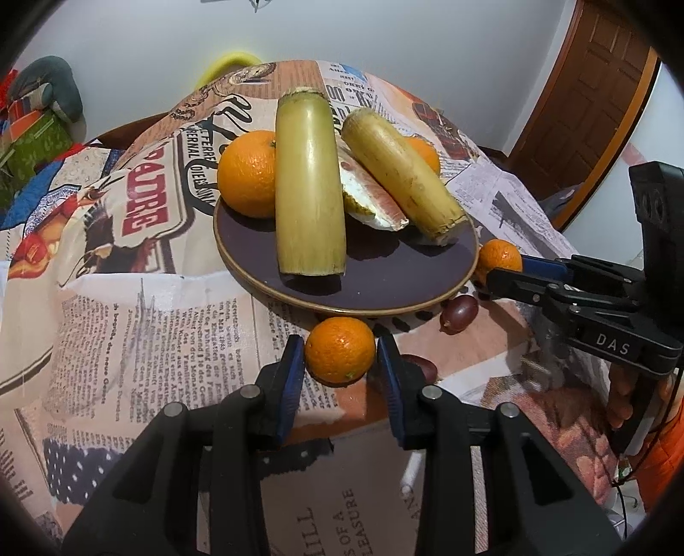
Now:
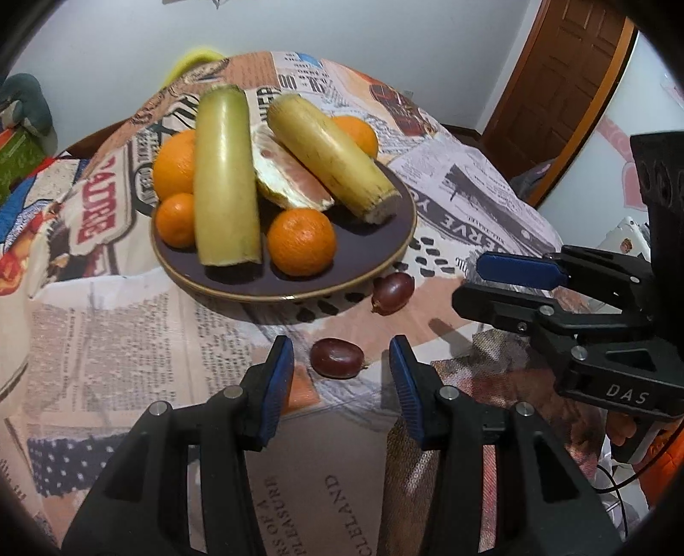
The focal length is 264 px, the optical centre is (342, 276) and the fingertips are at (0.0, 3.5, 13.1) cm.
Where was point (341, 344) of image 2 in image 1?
[417, 360]
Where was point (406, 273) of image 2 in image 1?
[472, 296]
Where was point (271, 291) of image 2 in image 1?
[349, 305]
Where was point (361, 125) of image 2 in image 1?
[427, 148]
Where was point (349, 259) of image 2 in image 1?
[420, 279]
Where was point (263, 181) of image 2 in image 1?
[349, 194]
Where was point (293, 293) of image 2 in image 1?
[371, 308]
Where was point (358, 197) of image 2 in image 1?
[433, 220]
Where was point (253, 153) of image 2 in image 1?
[338, 164]
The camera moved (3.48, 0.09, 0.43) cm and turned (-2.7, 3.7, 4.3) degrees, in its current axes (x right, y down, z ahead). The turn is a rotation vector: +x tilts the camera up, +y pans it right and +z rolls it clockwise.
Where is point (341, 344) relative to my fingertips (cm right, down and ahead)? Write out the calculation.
Match in image 1: (417, 360)
Lens distortion: too large to triangulate
Depth ≈ 12.7 cm
Right of the camera = (x − centre x) × depth ÷ focal length = (341 − 342) × 12.7 ÷ 264 = 0.0 cm
Down from the camera = (y − centre y) × depth ÷ focal length = (344 − 276) × 12.7 ÷ 264 = 3.3 cm
From the fingertips = (right, down, depth) − fingertips = (0.0, 3.3, 12.7) − (0.0, 3.5, 13.1) = (0.0, -0.2, -0.4) cm
Between the fingers? yes
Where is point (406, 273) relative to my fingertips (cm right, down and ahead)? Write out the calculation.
Match in image 1: (472, 296)
Lens distortion: too large to triangulate
Depth ≈ 15.7 cm
Right of the camera = (x − centre x) × depth ÷ focal length = (406 − 342) × 15.7 ÷ 264 = 3.8 cm
Down from the camera = (y − centre y) × depth ÷ focal length = (273 − 276) × 15.7 ÷ 264 = -0.2 cm
From the fingertips = (right, down, depth) − fingertips = (3.8, -0.2, 15.7) − (0.0, 3.5, 13.1) = (3.8, -3.7, 2.6) cm
Between the fingers? no
